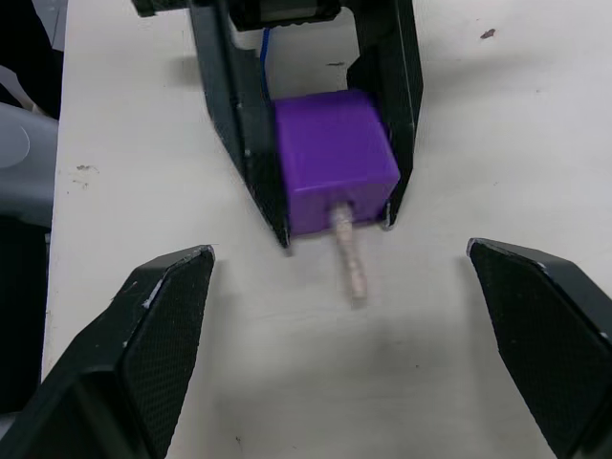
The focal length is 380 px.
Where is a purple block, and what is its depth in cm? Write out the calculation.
Location: (335, 158)
Opposite edges: (281, 168), (391, 151)
Size in the image = √((391 - 281)² + (168 - 151)²) = 111 px
Physical size ≈ 2.9 cm
Depth = focal length · physical size / size in the image = 380 · 2.9 / 111 = 9.9 cm
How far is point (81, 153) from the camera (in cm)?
12.5
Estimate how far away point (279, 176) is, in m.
0.100
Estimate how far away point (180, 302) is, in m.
0.078
